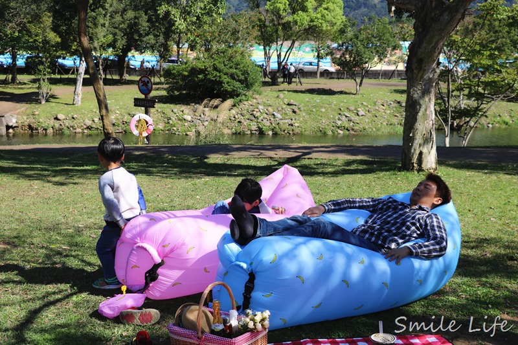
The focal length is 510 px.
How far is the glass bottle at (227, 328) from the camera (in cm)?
317.2
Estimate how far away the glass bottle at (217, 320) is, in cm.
327.5
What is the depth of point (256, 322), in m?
3.213
